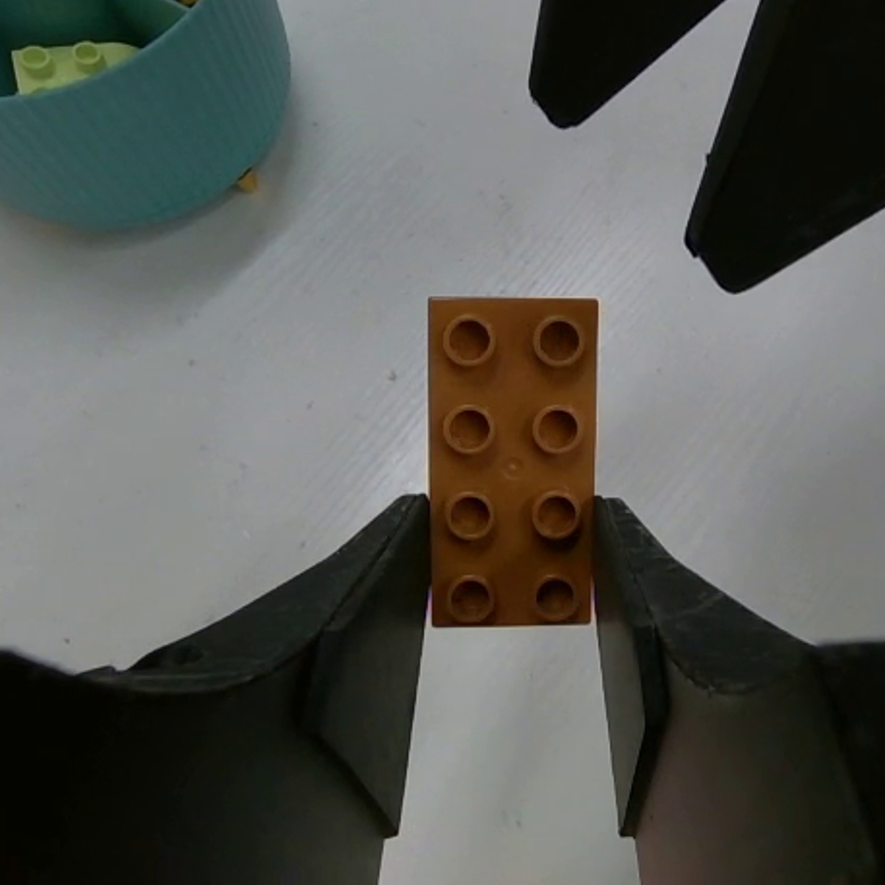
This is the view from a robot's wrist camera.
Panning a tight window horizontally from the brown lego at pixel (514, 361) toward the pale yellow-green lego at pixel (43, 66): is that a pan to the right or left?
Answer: left
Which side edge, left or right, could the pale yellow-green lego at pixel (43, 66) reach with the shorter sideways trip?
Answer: left
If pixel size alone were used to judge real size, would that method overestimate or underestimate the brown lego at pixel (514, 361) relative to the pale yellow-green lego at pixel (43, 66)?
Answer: overestimate
